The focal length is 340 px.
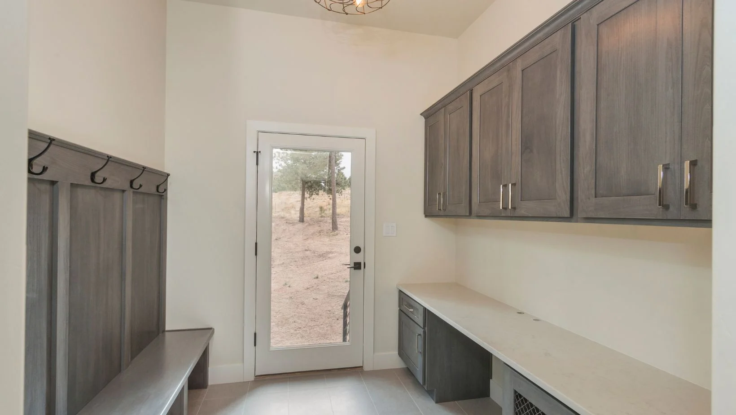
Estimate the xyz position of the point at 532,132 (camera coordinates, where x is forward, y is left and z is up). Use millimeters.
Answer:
(1752, -847, 388)

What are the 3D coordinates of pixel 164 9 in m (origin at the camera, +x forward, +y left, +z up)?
(2.69, 1.62, 1.57)

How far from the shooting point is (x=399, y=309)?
3.10 m

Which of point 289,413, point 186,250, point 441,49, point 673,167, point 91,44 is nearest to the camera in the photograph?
point 673,167

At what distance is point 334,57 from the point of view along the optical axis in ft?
9.93

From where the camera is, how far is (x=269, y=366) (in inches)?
113

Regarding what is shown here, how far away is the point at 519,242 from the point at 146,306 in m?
2.65

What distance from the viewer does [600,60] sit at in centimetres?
138

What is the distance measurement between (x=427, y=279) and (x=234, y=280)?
5.64 feet

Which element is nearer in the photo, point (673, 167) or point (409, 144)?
point (673, 167)

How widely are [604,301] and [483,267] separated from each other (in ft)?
3.62

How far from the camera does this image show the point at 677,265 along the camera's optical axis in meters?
1.40

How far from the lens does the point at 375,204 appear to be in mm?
3088

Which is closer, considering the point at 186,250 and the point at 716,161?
the point at 716,161

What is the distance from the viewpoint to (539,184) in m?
1.70

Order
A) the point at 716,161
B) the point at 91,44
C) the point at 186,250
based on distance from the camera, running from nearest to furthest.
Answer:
the point at 716,161 → the point at 91,44 → the point at 186,250

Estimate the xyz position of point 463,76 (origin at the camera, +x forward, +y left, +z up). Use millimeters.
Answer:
(3189, -901, 1230)

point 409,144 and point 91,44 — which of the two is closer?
point 91,44

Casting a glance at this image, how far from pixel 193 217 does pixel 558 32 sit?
108 inches

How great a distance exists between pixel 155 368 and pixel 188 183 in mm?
1380

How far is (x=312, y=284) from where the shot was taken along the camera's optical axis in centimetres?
298

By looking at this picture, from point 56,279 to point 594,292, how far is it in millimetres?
2483

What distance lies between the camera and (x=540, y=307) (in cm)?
215
